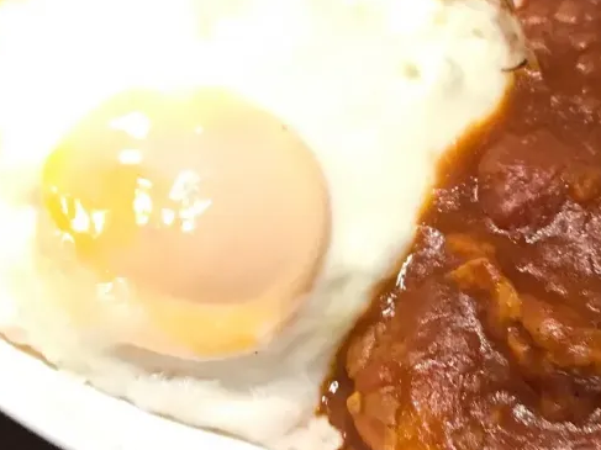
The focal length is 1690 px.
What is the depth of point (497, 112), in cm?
30.8
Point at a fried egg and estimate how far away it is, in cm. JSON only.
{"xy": [185, 157], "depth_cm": 28.1}
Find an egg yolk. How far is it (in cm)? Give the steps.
Location: (188, 218)
Opposite edges: (48, 158), (317, 273)
Apparent size = sqrt((317 - 48)**2 + (273 - 158)**2) = 293 px
True size ~ 4.8 cm
Depth = focal length * true size / apparent size = 1690 * 4.8 / 293 = 27.7 cm
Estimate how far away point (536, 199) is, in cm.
29.5
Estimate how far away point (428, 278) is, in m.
0.29
